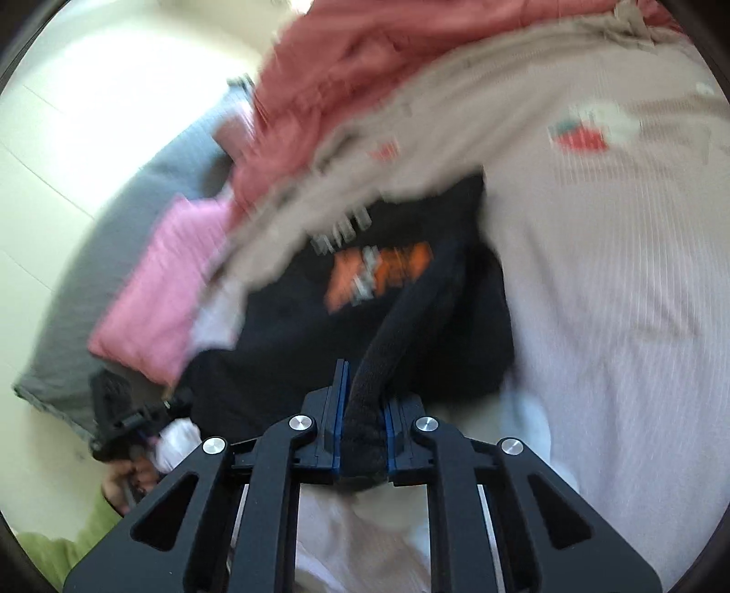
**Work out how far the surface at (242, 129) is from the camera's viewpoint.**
100.9 centimeters

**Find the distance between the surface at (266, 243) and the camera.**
59.5 centimeters

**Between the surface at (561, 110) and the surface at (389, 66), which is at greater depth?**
The surface at (389, 66)

